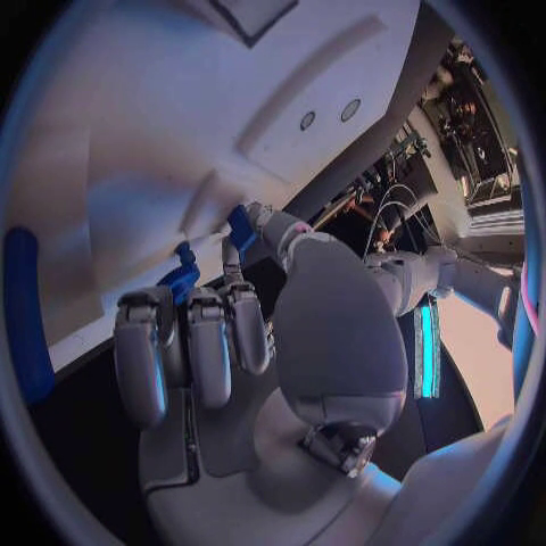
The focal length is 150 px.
Input: Out of the surface at (212, 152) and the surface at (232, 170), which is closer in?
Output: The nearer one is the surface at (212, 152).
Input: Tell me if the surface at (241, 145) is farther away than the surface at (225, 226).
Output: No
Input: Estimate the camera's range to the surface at (166, 278).
Output: Approximately 0.143 m.
Input: distance camera the surface at (237, 196)
Output: I'd say 0.116 m.
Input: what is distance between the surface at (225, 226) and the surface at (168, 155)
Output: The distance is about 0.093 m.
